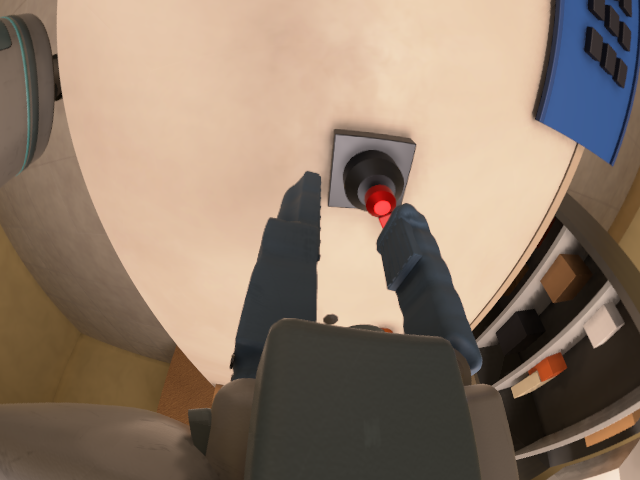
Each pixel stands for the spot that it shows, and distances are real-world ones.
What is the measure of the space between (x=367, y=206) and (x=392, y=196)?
0.03 metres

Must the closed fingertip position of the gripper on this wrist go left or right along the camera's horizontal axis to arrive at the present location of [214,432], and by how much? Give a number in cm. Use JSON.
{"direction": "left", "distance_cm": 1.6}

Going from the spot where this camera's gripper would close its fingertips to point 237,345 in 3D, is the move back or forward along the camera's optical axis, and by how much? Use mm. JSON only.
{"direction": "back", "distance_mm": 94}

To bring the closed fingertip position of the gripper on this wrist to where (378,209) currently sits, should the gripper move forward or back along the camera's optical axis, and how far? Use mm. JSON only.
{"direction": "forward", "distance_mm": 81}

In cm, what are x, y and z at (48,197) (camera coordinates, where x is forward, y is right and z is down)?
(110.8, -211.9, -33.2)

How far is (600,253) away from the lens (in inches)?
19.74

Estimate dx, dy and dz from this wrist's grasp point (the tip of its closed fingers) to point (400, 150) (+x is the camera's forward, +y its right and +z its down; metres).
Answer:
(0.110, 0.093, -0.075)

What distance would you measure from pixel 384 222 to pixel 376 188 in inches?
1.35

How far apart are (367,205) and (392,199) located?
0.02 m

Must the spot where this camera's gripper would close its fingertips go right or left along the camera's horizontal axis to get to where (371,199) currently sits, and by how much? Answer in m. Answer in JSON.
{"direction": "right", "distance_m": 0.051}

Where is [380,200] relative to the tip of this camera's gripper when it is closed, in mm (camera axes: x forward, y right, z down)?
(75, 58, -11)

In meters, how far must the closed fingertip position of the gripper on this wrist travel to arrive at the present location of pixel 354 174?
0.12

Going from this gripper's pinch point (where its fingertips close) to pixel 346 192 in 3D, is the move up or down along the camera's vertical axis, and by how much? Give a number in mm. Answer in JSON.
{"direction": "up", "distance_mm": 26}

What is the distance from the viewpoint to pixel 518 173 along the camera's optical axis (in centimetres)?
28.7

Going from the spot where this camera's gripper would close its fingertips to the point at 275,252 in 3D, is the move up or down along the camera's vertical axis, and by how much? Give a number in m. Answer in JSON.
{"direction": "down", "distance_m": 0.029}

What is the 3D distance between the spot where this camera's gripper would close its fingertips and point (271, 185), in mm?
184

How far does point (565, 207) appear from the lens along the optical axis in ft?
2.46

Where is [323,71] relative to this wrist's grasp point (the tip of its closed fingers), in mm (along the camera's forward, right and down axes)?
(77, 7, -154)

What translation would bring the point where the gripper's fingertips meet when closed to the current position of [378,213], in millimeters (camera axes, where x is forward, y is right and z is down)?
(84, 58, 0)

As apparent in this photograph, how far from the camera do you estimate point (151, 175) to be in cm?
30.1
